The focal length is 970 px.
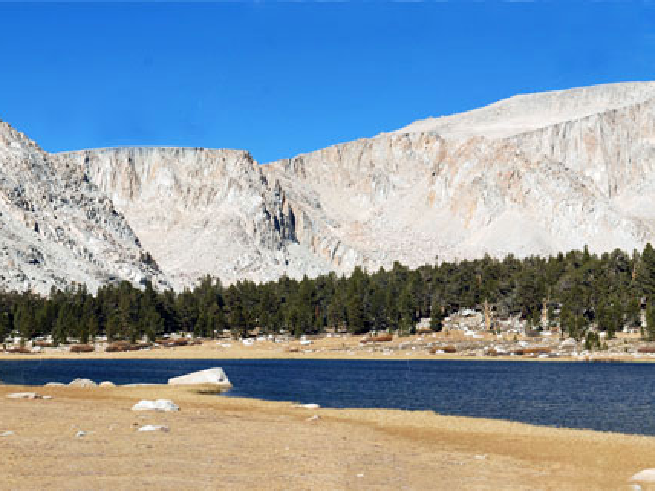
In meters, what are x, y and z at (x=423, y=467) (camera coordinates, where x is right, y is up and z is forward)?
(2.89, -6.71, 29.51)

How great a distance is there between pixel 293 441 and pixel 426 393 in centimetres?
2823

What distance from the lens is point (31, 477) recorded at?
25.2 metres

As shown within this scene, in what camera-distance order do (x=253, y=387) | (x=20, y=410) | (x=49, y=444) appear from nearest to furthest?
(x=49, y=444)
(x=20, y=410)
(x=253, y=387)

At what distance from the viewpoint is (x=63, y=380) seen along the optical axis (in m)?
78.0

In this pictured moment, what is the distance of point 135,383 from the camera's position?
7274cm

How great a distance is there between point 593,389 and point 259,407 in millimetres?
26456

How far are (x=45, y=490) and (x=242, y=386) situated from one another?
45641 millimetres

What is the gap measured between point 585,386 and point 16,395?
1525 inches

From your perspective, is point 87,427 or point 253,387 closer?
point 87,427

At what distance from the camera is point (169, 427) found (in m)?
37.4

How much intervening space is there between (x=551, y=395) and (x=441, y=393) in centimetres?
680

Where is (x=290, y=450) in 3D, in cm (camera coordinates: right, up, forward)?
(-125, -680, 3227)

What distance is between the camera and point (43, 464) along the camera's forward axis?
1083 inches

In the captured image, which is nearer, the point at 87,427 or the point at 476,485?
the point at 476,485

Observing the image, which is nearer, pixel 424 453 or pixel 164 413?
pixel 424 453

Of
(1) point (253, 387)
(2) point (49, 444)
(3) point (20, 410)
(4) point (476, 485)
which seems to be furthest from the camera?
(1) point (253, 387)

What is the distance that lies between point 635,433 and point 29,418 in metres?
25.3

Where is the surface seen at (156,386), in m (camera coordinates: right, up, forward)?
(-11.53, -9.49, 65.53)

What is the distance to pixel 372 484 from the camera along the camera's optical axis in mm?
26099

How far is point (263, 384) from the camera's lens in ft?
233

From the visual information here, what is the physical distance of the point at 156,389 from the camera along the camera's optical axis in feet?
205

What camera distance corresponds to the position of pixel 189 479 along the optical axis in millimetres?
25607
